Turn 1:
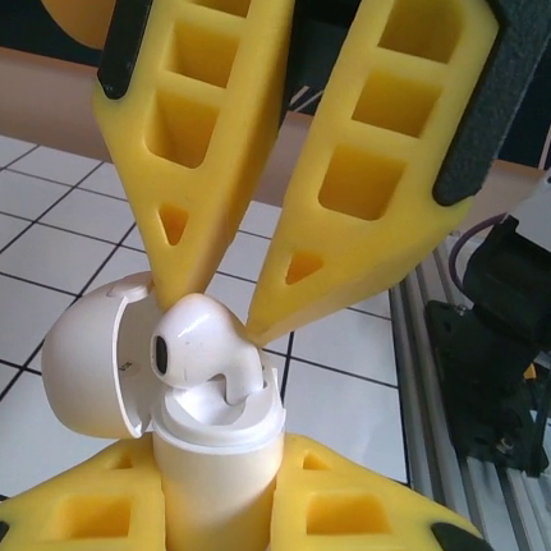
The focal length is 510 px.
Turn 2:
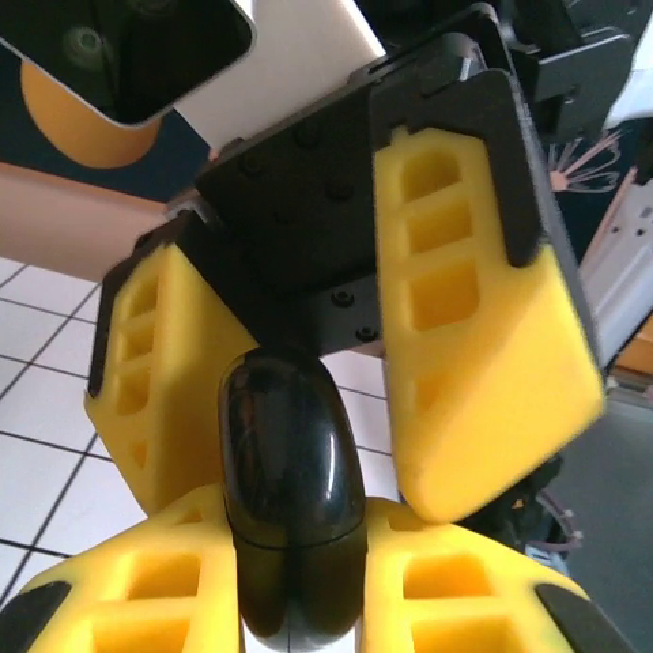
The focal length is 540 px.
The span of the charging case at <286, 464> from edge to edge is 2 cm.
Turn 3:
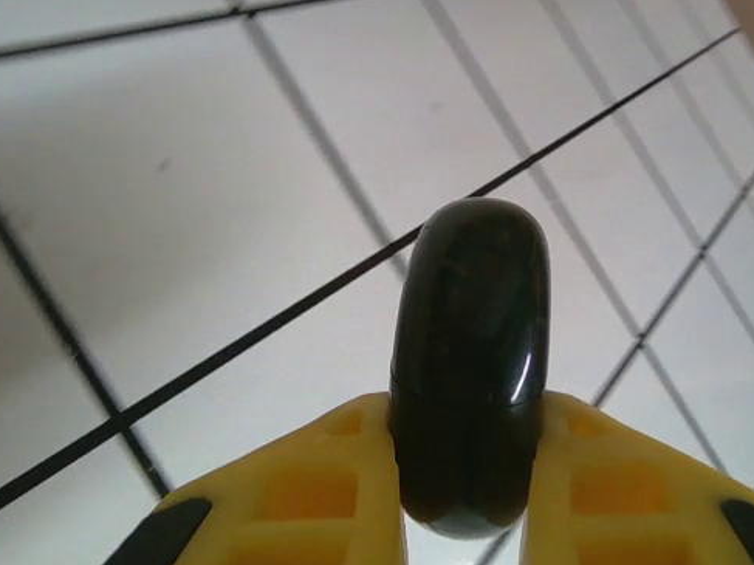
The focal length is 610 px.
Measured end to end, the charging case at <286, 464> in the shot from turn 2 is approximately 4 cm.
